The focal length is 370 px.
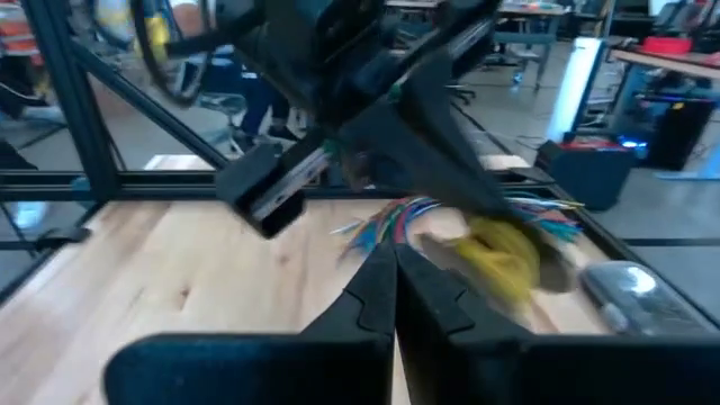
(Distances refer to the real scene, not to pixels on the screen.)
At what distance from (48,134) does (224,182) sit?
341.4 centimetres

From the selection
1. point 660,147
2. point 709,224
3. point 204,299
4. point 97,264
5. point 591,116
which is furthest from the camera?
point 591,116

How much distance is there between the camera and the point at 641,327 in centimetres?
34.0

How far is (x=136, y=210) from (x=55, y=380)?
0.899ft

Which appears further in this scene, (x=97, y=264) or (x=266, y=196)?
(x=97, y=264)

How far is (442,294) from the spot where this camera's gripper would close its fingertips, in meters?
0.037

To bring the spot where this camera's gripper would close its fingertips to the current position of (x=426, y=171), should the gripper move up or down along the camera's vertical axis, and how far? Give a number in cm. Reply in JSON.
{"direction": "up", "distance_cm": 3.1}

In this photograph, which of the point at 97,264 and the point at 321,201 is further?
the point at 321,201

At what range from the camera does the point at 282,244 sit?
0.477m

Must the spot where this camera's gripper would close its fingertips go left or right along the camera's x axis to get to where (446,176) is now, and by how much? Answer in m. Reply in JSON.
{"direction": "right", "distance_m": 0.029}

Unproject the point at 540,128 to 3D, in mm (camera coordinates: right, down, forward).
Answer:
(1549, -600, 3097)

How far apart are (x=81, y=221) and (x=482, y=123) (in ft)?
10.288

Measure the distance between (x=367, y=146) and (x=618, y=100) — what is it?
362.5cm

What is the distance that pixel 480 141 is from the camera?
282.1 centimetres

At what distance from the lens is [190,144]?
1.725 ft

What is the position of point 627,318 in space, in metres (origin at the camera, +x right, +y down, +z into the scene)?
(0.261, 0.116, 0.351)

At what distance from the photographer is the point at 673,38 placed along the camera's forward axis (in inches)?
103.48

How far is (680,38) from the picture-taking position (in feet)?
8.588

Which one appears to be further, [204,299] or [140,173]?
[140,173]

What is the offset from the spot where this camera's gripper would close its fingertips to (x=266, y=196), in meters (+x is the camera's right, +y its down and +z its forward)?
(-0.057, -0.020, 0.075)

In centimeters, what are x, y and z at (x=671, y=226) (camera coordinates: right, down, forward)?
(167.8, 14.7, 194.3)

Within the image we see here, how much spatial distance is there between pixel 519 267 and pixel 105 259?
0.469m

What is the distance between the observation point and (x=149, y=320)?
1.186 feet

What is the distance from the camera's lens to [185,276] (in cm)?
41.8

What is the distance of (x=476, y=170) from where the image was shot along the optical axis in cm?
16.3

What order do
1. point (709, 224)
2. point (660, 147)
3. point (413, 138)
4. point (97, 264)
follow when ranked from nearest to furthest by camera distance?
point (413, 138) < point (97, 264) < point (709, 224) < point (660, 147)

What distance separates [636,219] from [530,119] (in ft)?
5.118
